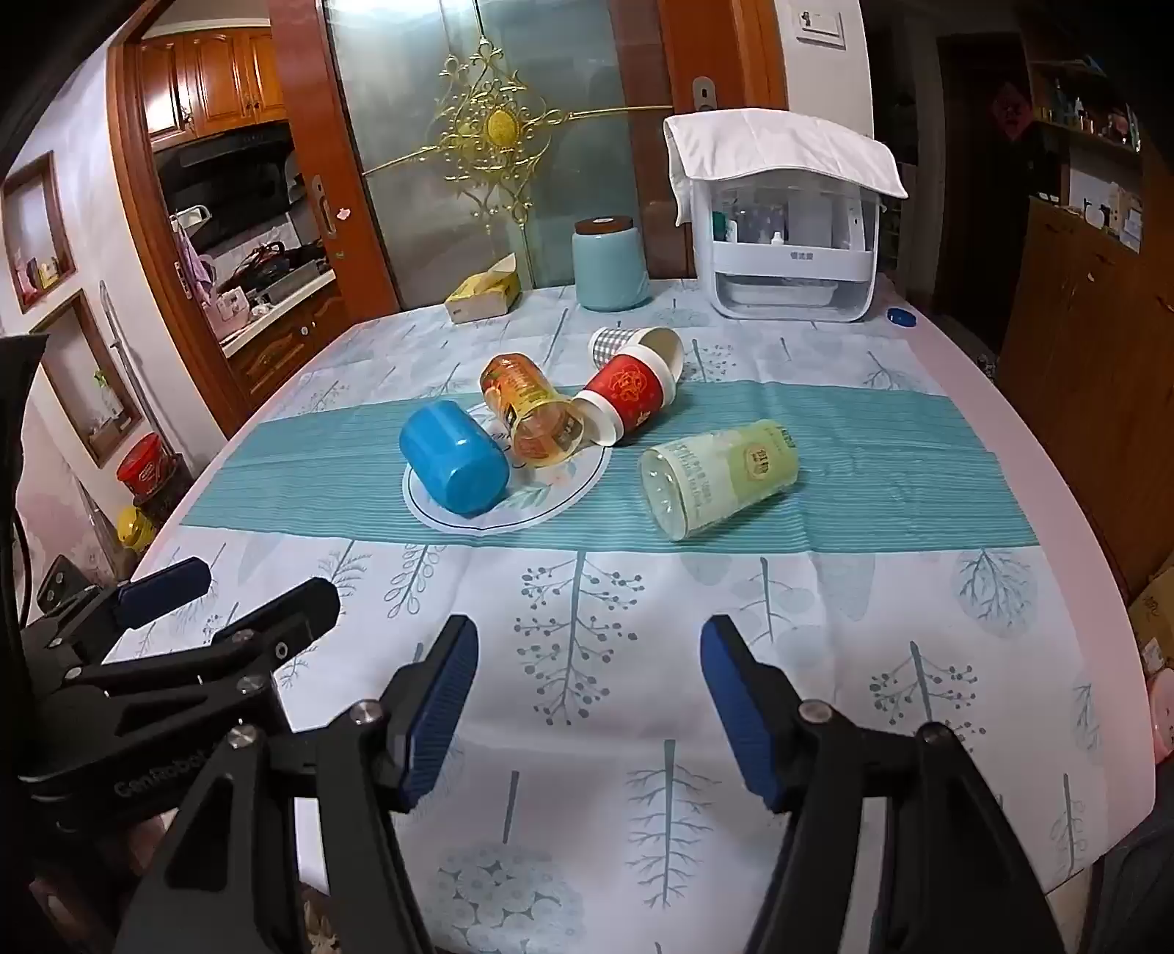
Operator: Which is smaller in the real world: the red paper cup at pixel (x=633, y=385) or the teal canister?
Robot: the red paper cup
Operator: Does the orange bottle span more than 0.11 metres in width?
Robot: no
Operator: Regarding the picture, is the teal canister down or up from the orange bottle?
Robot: up
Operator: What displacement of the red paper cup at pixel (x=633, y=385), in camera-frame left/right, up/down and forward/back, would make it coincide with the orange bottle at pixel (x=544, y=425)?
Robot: 0.076 metres left; 0.033 metres down; 0.011 metres forward
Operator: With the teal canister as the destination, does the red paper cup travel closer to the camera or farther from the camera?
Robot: farther
